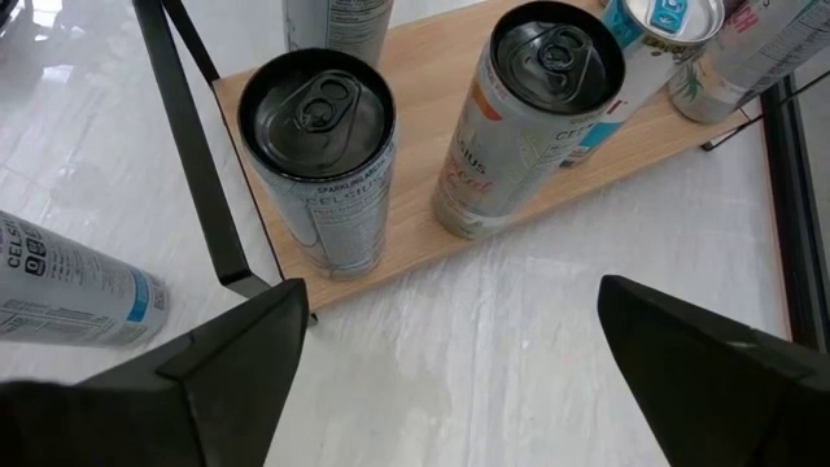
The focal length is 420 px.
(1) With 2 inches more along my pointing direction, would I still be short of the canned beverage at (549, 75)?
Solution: yes
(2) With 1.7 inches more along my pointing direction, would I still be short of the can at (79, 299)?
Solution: yes
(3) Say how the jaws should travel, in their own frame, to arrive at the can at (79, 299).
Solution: left: 7.2 inches, then down: 2.0 inches, then forward: 3.7 inches
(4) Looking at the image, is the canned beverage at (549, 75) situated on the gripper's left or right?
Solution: right
